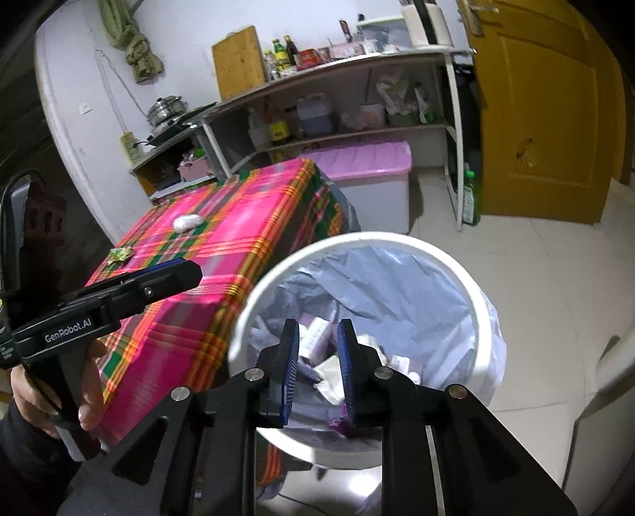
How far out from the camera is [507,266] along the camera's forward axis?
27.97 inches

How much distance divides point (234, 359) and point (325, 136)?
3.652 ft

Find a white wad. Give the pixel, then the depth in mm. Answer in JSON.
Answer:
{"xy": [187, 221], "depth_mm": 393}

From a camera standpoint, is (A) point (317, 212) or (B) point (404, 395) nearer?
(B) point (404, 395)

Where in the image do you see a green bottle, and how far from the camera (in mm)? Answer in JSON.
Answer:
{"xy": [468, 199], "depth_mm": 821}

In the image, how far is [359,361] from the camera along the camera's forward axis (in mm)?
88

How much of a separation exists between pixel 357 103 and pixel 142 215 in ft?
4.82

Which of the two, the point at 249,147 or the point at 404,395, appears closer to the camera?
the point at 404,395

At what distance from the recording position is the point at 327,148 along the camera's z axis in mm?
1118

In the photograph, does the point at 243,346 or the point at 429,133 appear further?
the point at 429,133

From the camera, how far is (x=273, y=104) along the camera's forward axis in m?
1.04

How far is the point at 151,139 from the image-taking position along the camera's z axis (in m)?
1.00

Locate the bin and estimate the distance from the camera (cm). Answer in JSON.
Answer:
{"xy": [397, 246], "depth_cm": 26.9}

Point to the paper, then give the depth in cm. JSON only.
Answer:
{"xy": [330, 367], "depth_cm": 23.9}

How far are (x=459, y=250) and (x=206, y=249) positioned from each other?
2.909 feet

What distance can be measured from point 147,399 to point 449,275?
0.33 metres

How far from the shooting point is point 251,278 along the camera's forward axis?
0.27 meters

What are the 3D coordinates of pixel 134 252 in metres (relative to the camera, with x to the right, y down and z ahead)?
(-0.416, -0.034, 0.447)

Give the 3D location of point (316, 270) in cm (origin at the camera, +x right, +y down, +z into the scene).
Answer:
(0.0, 0.4, 30.2)

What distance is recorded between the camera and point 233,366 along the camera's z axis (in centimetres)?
20.7

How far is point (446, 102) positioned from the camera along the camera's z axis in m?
0.78

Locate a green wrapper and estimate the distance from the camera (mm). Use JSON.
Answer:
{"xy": [121, 254], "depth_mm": 411}
